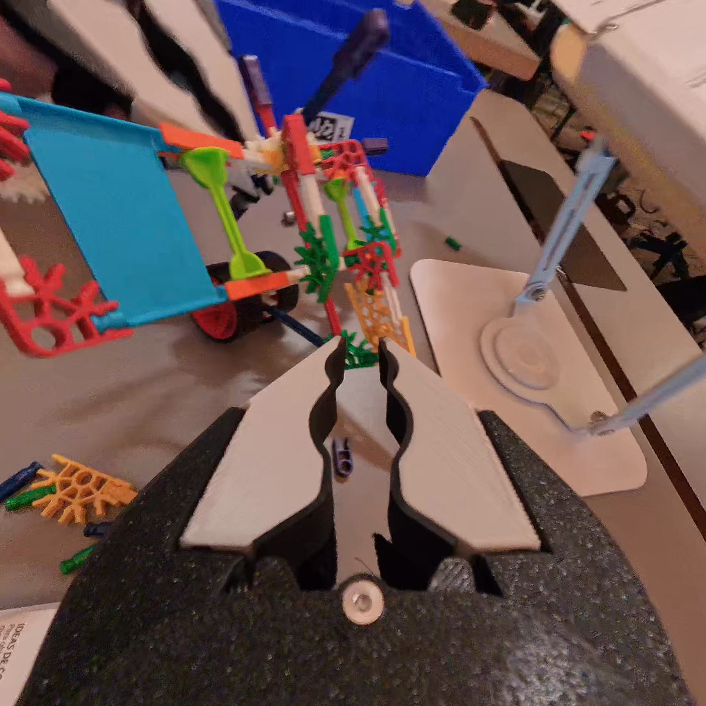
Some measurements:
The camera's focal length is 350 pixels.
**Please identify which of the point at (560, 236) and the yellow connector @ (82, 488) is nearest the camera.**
That's the yellow connector @ (82, 488).

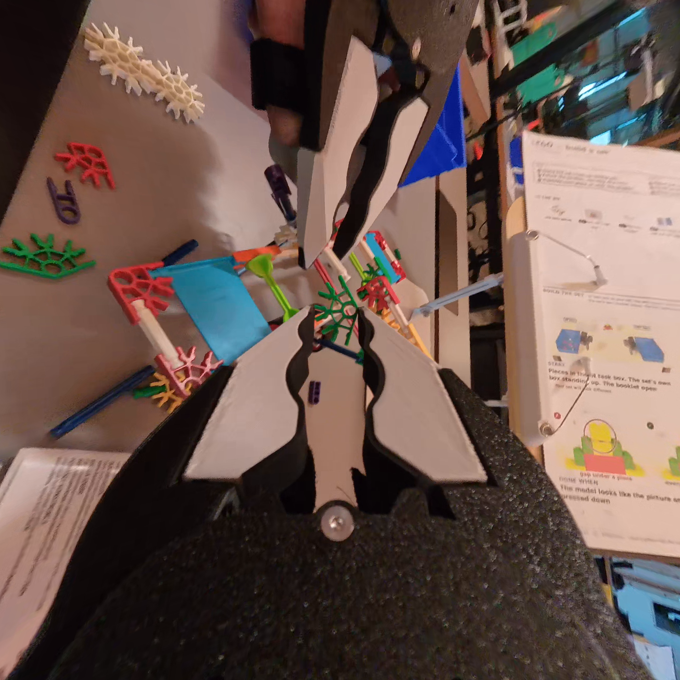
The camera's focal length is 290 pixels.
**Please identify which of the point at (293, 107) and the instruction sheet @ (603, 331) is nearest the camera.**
That's the point at (293, 107).

